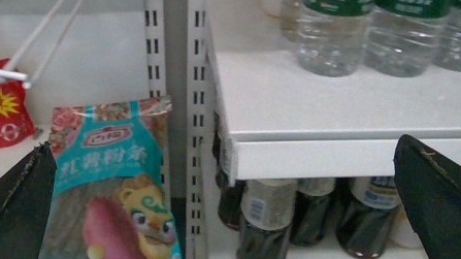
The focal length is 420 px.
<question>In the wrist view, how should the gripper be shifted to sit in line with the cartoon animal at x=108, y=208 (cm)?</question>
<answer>9.7 centimeters left and 32.7 centimeters down.</answer>
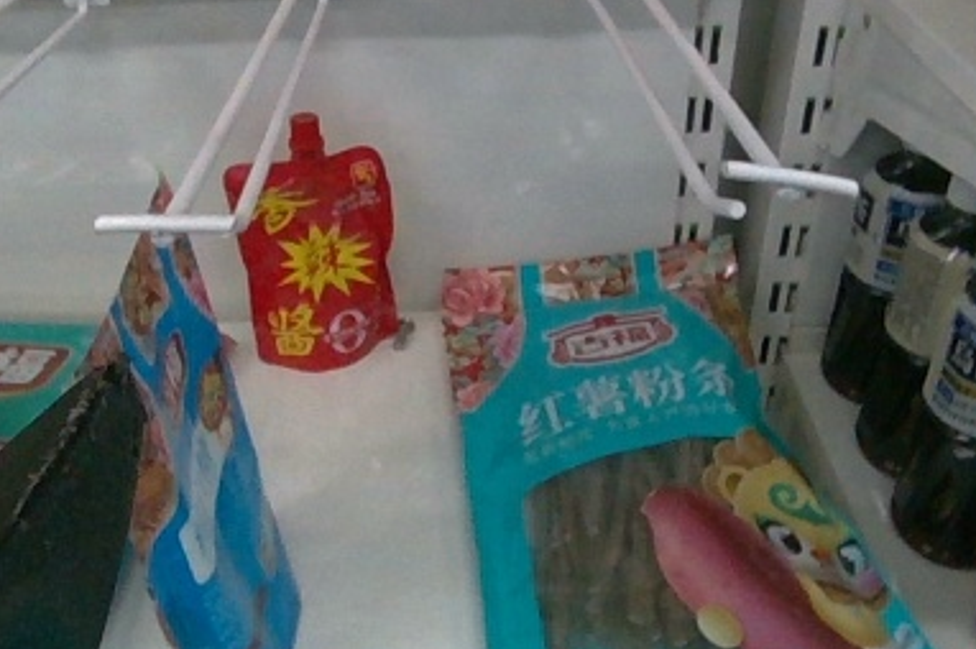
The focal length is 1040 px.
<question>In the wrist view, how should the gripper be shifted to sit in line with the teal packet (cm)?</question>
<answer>10.3 centimeters right and 32.5 centimeters down.</answer>
